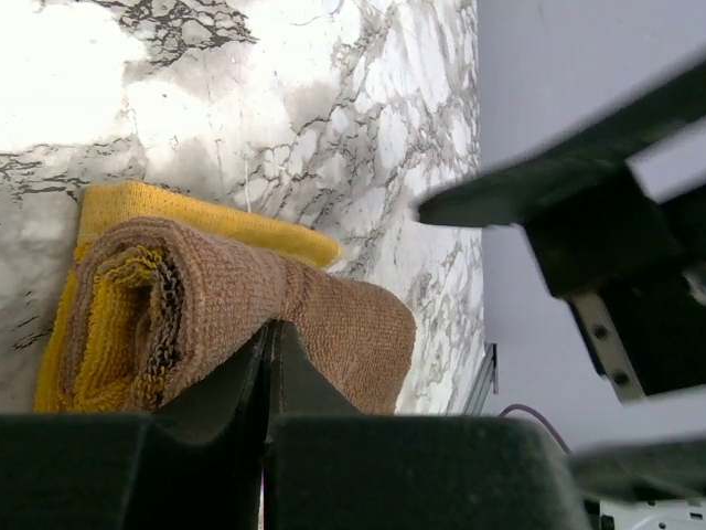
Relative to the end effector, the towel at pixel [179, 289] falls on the left.
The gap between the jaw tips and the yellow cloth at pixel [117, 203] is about 5.9 cm.
